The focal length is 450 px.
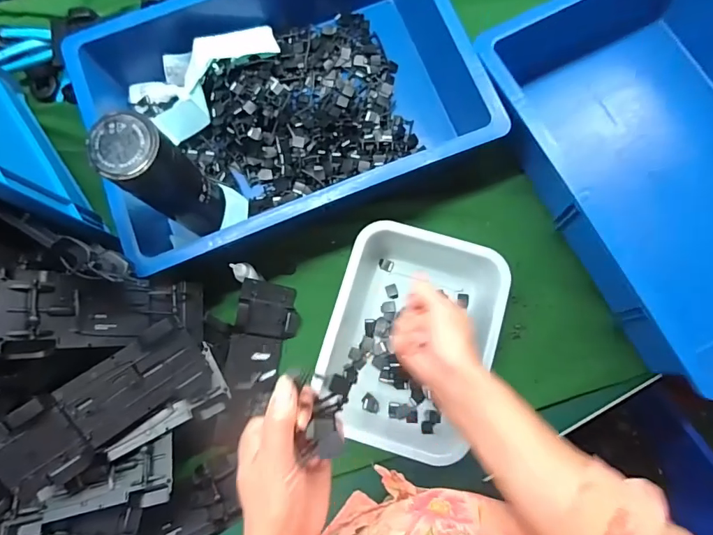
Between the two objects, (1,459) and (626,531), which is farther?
(1,459)

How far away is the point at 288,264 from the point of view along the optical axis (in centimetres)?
58.6

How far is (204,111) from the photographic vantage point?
58.9 cm

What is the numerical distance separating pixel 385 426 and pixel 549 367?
23.0 centimetres

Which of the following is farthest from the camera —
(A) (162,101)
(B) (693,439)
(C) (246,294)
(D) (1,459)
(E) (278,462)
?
(B) (693,439)

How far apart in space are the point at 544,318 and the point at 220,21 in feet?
1.90

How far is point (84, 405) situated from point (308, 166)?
36.5 centimetres

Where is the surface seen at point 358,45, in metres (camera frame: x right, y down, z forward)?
(0.003, -0.308, 0.627)

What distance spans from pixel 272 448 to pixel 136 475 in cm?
25.7

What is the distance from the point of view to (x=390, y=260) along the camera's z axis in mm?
590

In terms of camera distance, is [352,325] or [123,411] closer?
[123,411]

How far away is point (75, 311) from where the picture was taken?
42.6 centimetres

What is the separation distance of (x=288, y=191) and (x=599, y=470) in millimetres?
445

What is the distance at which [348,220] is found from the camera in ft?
2.00

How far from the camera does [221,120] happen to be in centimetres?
59.1

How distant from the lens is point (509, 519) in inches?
14.94

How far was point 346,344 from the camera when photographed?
57.6cm

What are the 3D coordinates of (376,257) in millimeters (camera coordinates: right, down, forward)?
(26, -13, 591)

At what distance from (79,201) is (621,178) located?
0.73 m

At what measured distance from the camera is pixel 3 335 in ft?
1.26

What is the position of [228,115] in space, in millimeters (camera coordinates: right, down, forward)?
(-167, -197, 586)

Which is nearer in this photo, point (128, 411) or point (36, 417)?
point (36, 417)

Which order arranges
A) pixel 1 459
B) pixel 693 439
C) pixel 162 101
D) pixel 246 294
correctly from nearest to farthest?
pixel 1 459 → pixel 246 294 → pixel 162 101 → pixel 693 439
